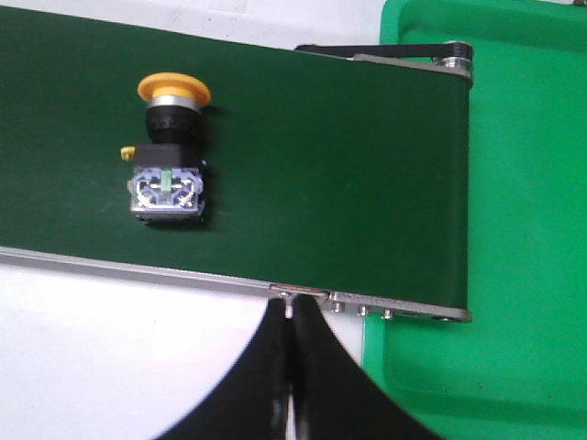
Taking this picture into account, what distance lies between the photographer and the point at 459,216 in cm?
26.7

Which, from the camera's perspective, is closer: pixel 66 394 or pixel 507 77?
pixel 66 394

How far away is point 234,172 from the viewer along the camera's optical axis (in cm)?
26.2

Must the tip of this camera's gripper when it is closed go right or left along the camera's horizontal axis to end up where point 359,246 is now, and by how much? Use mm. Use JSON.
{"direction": "right", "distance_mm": 36}

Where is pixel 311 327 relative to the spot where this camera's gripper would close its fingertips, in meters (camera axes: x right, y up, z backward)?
(0.001, 0.008, 0.023)

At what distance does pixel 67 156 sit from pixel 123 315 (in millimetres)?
109

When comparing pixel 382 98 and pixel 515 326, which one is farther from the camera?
pixel 515 326

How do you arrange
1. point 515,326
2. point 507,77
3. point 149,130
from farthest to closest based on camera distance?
point 507,77
point 515,326
point 149,130

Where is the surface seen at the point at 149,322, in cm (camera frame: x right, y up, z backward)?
(-9.2, -7.4, -29.7)

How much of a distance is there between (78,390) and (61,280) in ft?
0.231

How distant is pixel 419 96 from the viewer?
0.944 ft

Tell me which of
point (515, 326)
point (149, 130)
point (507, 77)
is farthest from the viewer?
point (507, 77)

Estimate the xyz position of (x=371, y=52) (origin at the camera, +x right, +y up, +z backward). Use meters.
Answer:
(0.054, 0.105, -0.303)

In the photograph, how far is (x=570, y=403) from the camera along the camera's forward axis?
1.000 ft

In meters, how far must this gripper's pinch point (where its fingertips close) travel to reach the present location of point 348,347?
0.193

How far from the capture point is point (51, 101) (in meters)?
0.263

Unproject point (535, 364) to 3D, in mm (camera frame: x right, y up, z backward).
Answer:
(166, -105, -310)

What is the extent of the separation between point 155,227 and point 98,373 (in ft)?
0.359

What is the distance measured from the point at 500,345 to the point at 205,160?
23.3 centimetres

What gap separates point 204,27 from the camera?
36.4 centimetres

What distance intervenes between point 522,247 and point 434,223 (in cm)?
11.4

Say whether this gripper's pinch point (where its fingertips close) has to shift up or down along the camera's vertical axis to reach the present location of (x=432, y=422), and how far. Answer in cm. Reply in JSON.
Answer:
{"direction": "down", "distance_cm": 9.4}

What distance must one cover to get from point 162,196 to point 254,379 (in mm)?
173

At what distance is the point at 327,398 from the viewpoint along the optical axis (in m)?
0.069

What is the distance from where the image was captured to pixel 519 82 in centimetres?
38.1

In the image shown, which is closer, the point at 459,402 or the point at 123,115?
the point at 123,115

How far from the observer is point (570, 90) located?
1.260ft
